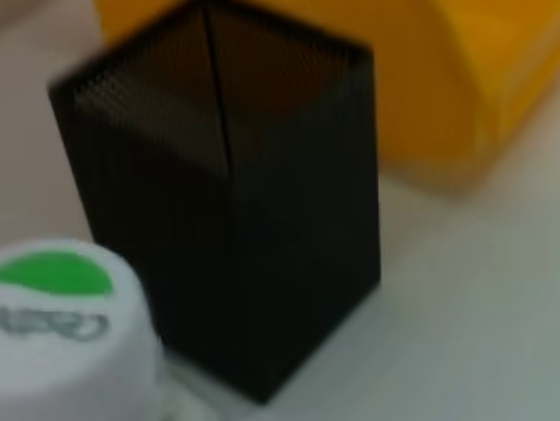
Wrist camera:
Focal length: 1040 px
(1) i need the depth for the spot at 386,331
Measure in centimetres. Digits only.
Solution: 40.8
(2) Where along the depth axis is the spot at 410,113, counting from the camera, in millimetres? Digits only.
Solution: 442
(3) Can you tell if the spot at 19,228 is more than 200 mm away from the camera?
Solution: yes
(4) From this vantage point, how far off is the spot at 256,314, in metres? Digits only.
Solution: 0.358
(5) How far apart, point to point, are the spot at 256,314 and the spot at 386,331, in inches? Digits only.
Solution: 2.8
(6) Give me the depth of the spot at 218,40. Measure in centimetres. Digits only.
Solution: 39.5
